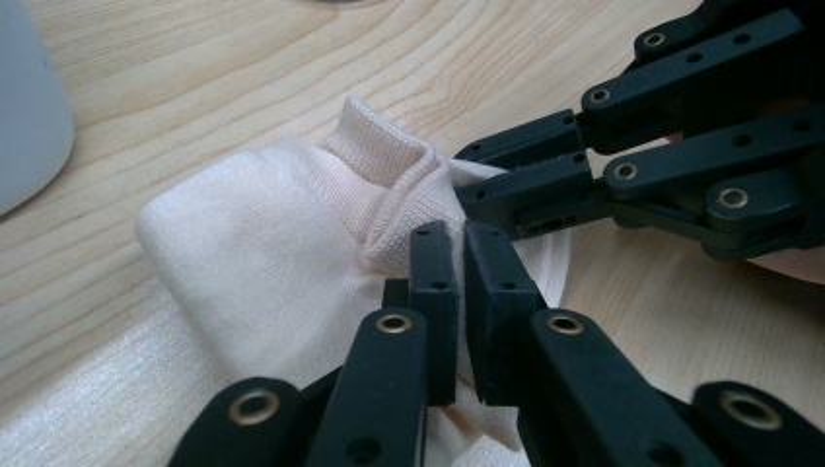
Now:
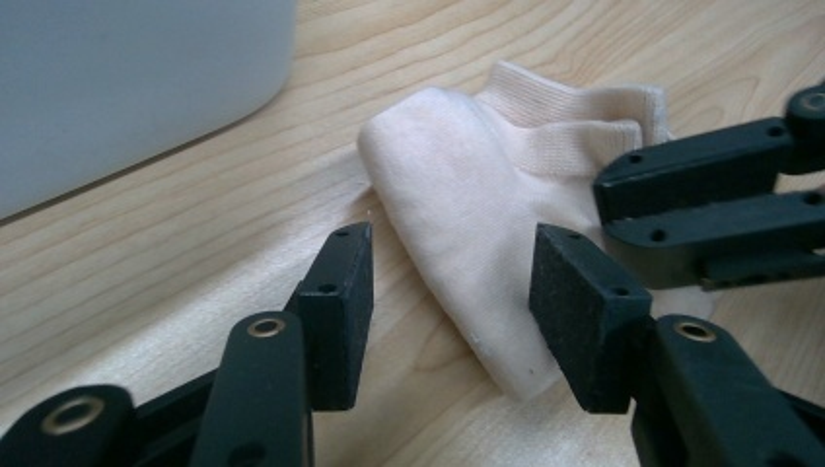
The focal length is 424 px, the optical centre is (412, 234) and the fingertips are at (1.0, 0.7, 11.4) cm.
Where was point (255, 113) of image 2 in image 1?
[26, 205]
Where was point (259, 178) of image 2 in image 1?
[25, 293]
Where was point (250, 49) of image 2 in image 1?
out of view
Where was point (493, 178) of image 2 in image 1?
[315, 262]
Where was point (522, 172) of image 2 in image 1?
[357, 247]
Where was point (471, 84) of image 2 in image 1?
[323, 130]
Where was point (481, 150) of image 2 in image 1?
[301, 230]
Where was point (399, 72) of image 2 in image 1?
[235, 126]
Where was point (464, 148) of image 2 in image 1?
[276, 230]
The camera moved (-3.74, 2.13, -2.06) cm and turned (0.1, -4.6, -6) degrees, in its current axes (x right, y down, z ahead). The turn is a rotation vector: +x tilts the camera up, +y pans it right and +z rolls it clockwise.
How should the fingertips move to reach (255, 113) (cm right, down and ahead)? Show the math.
Same point in image 1: (26, 205)
Lens distortion: small
With the camera's turn undone = (26, 205) rotated by (-0.1, 4.6, 6) degrees = (89, 172)
Shift in x = 89 - 255 = -166 px
Pixels from centre = 89 - 412 = -323 px
Depth = (focal length * move right - pixels from centre * move ahead) / shift = (424 * (-3.74) - (-323) * (-2.06)) / (-166) = (-1585.76 - 665.38) / (-166) = -2251.14 / (-166) = 13.6 cm
Right of the camera = (x - centre x) * depth / focal length = (255 - 412) * 13.6 / 424 = -5.0 cm
Down from the camera = (y - centre y) * depth / focal length = (113 - 234) * 13.6 / 424 = -3.9 cm
From the fingertips = (right, down, depth) - fingertips = (-5.0, -3.9, 13.6) - (1.0, 0.7, 11.4) = (-6.0, -4.6, 2.2) cm
Between the fingers? no
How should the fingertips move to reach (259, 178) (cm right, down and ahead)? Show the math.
Same point in image 1: (25, 293)
Lens distortion: small
With the camera's turn undone = (25, 293) rotated by (-0.1, 4.6, 6) degrees = (79, 253)
Shift in x = 79 - 259 = -180 px
Pixels from centre = 79 - 412 = -333 px
Depth = (focal length * move right - pixels from centre * move ahead) / shift = (424 * (-3.74) - (-333) * (-2.06)) / (-180) = (-1585.76 - 685.98) / (-180) = -2271.74 / (-180) = 12.6 cm
Right of the camera = (x - centre x) * depth / focal length = (259 - 412) * 12.6 / 424 = -4.5 cm
Down from the camera = (y - centre y) * depth / focal length = (178 - 234) * 12.6 / 424 = -1.7 cm
From the fingertips = (right, down, depth) - fingertips = (-4.5, -1.7, 12.6) - (1.0, 0.7, 11.4) = (-5.5, -2.4, 1.2) cm
Between the fingers? no
